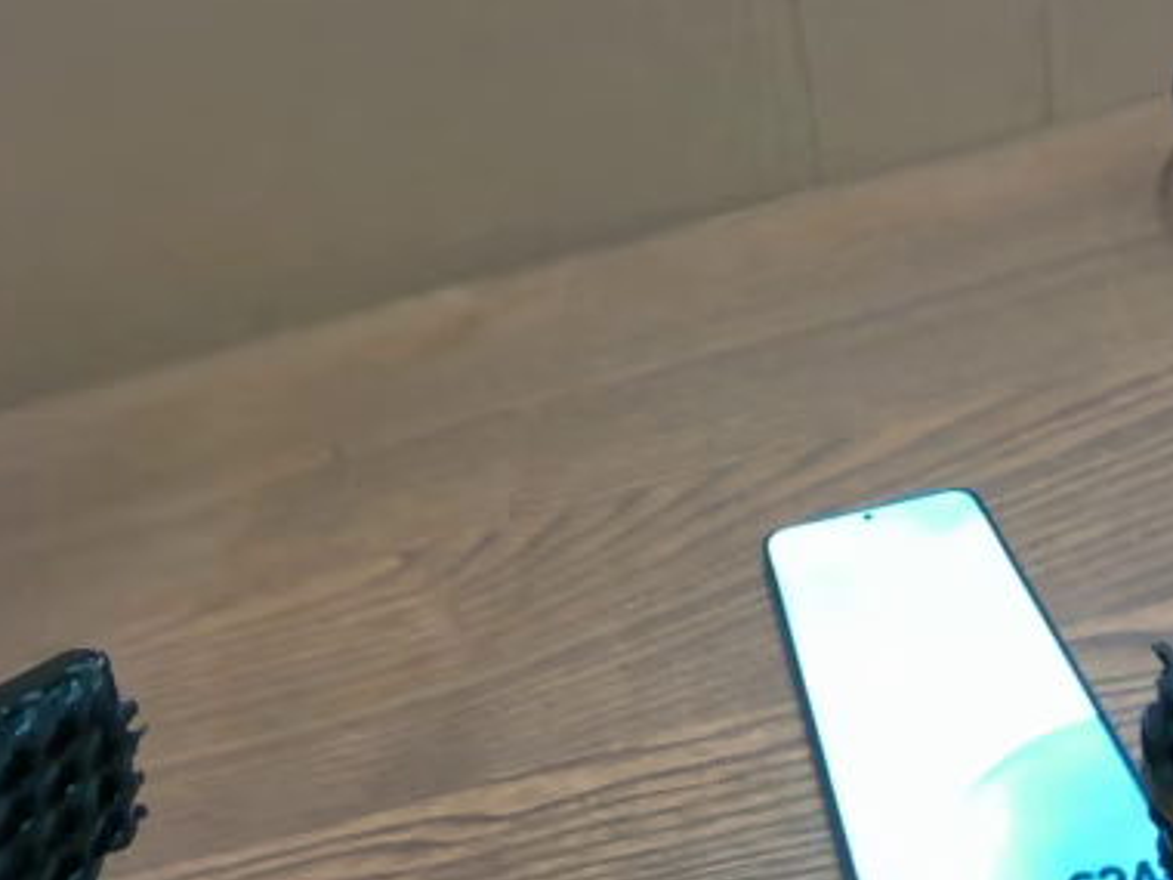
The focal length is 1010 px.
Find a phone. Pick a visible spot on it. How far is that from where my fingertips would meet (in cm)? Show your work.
Where the fingertips would meet: pixel (600, 709), depth ≈ 9.5 cm
Phone: pixel (989, 801), depth ≈ 24.8 cm
Ahead = object depth − fingertip depth = 24.8 − 9.5 = 15.3 cm
Right of the fingertips ≈ 9.5 cm
Down from the fingertips ≈ 7.7 cm
Straight-line distance = √(ahead² + right² + down²) = √(15.3² + 9.5² + 7.7²) = 19.6 cm
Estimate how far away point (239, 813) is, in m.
0.313
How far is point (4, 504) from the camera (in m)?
0.528
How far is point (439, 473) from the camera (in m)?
0.451
